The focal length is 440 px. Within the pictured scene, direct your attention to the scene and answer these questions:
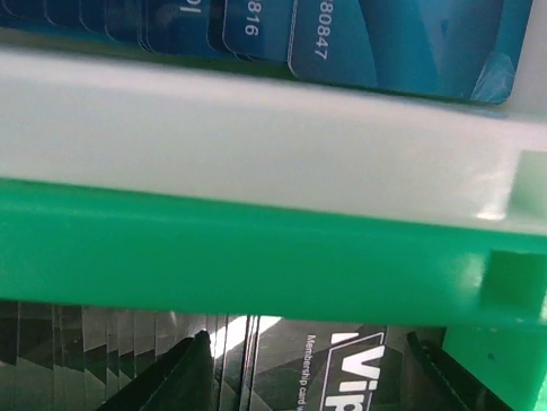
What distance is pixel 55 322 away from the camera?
11.4 centimetres

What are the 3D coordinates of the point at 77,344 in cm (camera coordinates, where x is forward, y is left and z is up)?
(11.7, 5.0, -3.6)

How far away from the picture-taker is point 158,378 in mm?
72

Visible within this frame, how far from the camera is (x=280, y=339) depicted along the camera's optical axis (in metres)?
0.119

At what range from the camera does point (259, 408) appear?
4.99 inches

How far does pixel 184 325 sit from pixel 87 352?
0.027 metres

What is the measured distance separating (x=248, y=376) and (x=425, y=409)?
0.193ft

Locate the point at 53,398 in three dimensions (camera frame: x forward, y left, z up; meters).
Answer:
(0.121, 0.058, -0.051)

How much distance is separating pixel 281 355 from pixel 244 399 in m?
0.018

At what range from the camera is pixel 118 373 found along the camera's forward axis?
0.120 meters

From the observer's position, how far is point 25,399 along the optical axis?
0.121m

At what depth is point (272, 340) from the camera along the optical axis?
0.390ft

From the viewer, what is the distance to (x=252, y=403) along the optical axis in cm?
12.6

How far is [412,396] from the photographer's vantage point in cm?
8.5

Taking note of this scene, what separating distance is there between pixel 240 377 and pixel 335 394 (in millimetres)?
28

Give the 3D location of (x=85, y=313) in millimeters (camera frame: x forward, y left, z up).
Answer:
(113, 47, -27)
